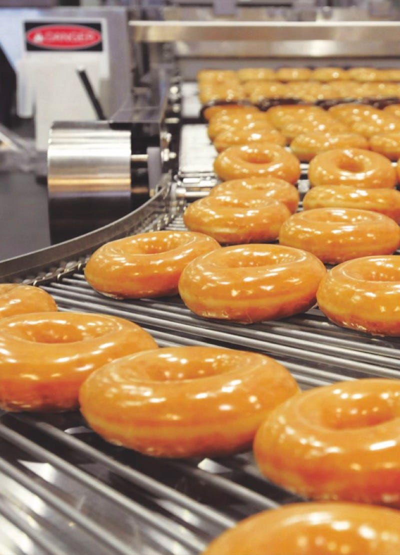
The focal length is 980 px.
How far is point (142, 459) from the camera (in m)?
0.426
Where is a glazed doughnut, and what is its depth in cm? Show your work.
Pixel: (184, 400)
Endpoints: (81, 408), (297, 390)
Apparent size = sqrt((297 - 81)^2 + (408 - 390)^2) = 217 px
True size ≈ 9.3 cm
Distance = focal length * true size / apparent size = 980 * 9.3 / 217 = 42.0 cm
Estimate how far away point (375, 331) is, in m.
0.507
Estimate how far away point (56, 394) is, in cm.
44.5
